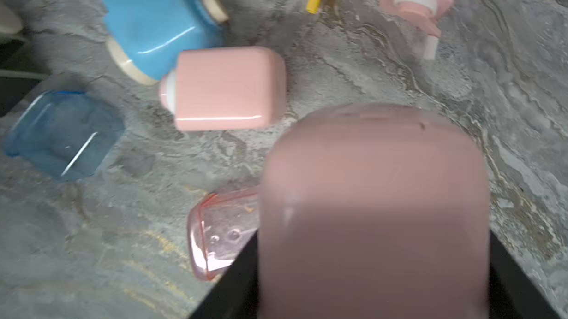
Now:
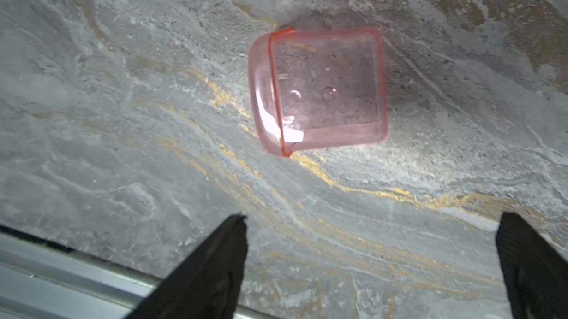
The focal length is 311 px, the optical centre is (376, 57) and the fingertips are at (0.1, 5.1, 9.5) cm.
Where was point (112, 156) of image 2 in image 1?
[82, 309]
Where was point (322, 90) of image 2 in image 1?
[232, 232]
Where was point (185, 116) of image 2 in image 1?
[141, 266]
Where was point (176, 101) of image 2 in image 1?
[136, 256]
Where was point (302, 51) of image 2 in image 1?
[222, 207]
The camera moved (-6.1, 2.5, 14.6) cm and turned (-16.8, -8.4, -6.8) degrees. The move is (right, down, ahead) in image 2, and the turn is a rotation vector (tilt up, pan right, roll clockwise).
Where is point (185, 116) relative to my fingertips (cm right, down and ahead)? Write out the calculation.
In image 1: (141, 266)
Lens distortion: small
Corrected for the turn = (141, 266) rotated by (16.8, 8.4, 6.8) degrees = (214, 121)
Disparity in x = 214 - 185 = 29 px
Pixels from centre = 214 - 376 = -162 px
Depth = (focal length * move right - pixels from centre * move ahead) / disparity = (311 * (-6.1) - (-162) * 14.6) / 29 = (-1897.1 - (-2365.2)) / 29 = 468.1 / 29 = 16.1 cm
Right of the camera ~ -9.8 cm
Down from the camera ~ 2.9 cm
Offset = (right, down, depth) - fingertips = (-9.8, 2.9, 16.1) - (0.1, 5.1, 9.5) = (-9.9, -2.2, 6.6) cm
Is that point where the fingertips would close? no
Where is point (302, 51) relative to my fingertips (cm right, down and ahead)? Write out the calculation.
In image 1: (222, 207)
Lens distortion: small, but non-square pixels can throw off triangulation
Depth ~ 16.3 cm
Right of the camera = (x - centre x) * depth / focal length = (302 - 376) * 16.3 / 311 = -3.9 cm
Down from the camera = (y - centre y) * depth / focal length = (51 - 57) * 16.3 / 311 = -0.3 cm
Offset = (right, down, depth) - fingertips = (-3.9, -0.3, 16.3) - (0.1, 5.1, 9.5) = (-4.0, -5.4, 6.8) cm
Is that point where the fingertips would close? no
